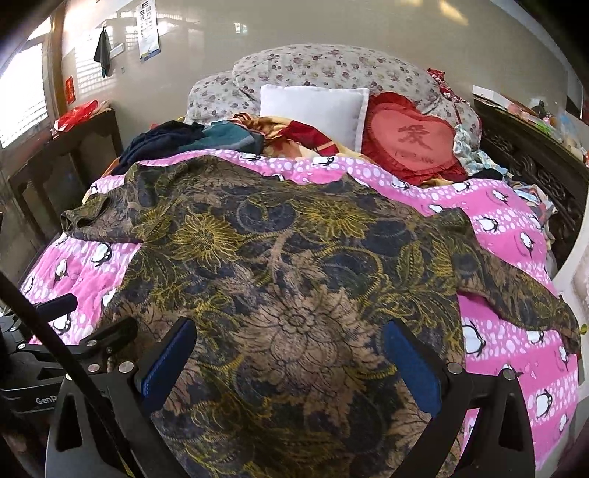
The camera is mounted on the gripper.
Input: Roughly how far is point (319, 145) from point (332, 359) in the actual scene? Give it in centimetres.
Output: About 59.2 centimetres apart.
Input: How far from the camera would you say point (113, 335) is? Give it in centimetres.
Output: About 10.4 centimetres.
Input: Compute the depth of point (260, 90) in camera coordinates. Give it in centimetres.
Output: 72.7 centimetres or so.
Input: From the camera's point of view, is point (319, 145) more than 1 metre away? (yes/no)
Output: no
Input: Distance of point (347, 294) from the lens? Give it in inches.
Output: Maybe 8.8 inches.
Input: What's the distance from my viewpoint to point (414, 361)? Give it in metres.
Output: It's roughly 0.075 metres from the lens.
